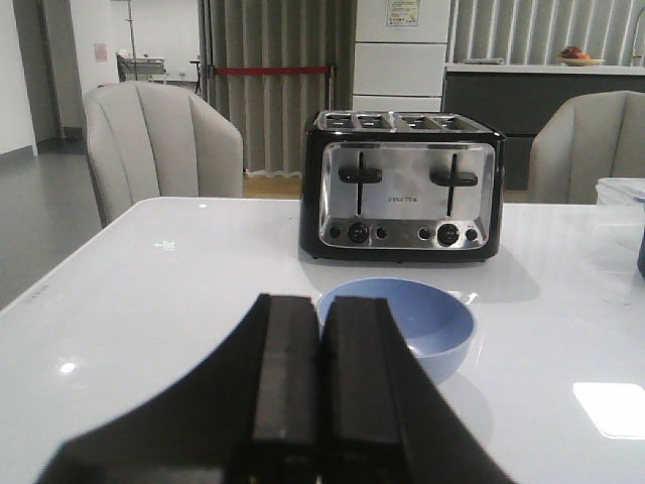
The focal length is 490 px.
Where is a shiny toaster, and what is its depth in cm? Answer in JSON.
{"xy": [403, 186], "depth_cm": 61.8}
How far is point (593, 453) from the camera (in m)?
0.352
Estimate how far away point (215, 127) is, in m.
1.617
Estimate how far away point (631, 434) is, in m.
0.369
